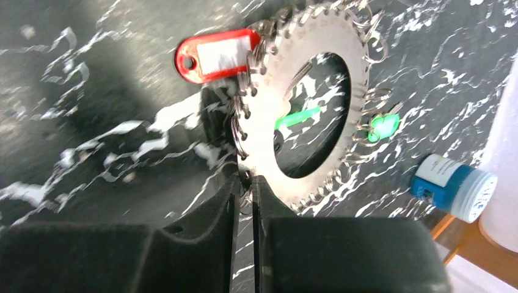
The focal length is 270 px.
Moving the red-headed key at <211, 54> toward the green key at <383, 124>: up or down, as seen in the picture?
Down
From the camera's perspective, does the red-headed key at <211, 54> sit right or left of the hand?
Left
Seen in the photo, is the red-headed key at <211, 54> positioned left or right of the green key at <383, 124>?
Left
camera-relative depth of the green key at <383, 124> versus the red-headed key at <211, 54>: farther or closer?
Farther
